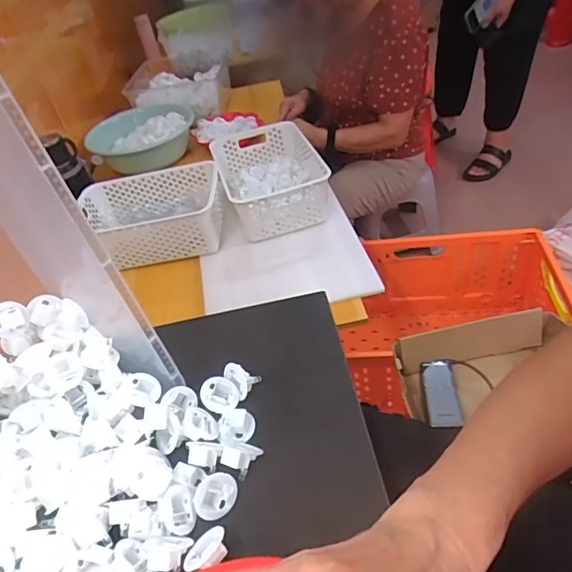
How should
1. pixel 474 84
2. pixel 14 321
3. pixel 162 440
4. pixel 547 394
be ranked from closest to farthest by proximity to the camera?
pixel 547 394 < pixel 162 440 < pixel 14 321 < pixel 474 84

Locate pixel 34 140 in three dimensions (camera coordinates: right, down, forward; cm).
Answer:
(-15.6, -9.1, 30.1)

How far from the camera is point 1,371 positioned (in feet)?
1.39

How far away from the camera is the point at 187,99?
152.5cm

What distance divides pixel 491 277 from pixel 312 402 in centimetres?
112.6

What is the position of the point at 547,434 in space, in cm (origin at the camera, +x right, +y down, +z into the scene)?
(16.0, 9.1, 29.6)

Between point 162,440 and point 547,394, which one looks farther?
point 162,440

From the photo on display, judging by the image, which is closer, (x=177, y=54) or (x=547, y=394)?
(x=547, y=394)

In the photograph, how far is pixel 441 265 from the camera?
4.548 ft

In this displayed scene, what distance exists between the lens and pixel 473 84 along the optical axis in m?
2.47

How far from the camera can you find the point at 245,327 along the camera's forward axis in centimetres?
48.7

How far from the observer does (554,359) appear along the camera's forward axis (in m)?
0.33

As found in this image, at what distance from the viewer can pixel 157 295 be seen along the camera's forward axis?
0.93m

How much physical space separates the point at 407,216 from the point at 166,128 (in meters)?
0.98

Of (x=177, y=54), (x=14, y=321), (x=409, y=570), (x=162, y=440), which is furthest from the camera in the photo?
(x=177, y=54)

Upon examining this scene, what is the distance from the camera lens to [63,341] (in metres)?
0.45

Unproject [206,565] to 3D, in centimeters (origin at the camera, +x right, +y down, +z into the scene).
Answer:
(-5.1, 18.0, 31.2)

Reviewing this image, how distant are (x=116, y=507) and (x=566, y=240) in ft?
4.25

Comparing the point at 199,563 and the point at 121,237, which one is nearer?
the point at 199,563

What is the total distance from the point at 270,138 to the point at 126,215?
0.40 m

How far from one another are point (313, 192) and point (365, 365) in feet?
1.28

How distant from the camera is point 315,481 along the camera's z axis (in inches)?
14.44

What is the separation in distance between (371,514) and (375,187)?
1.12 metres
